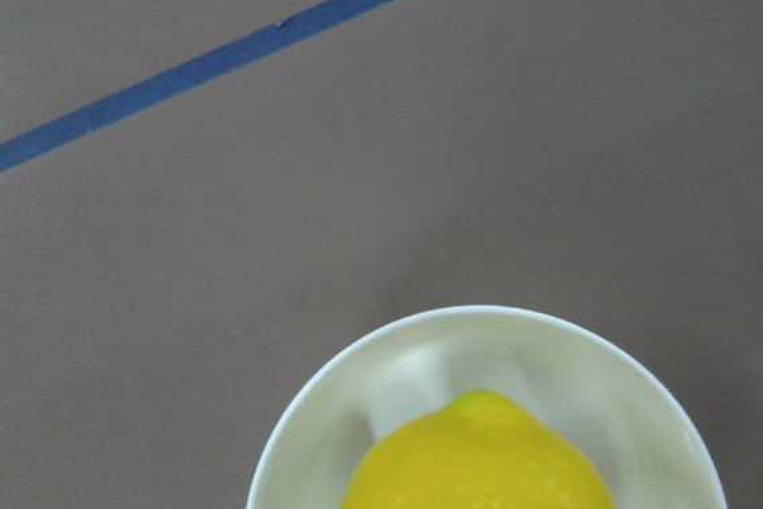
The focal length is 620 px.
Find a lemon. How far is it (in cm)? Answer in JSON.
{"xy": [477, 484], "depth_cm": 13.7}
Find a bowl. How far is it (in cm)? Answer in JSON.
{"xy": [310, 415], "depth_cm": 17.7}
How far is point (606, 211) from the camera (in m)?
0.199
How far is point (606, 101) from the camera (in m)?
0.202
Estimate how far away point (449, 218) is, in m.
0.202
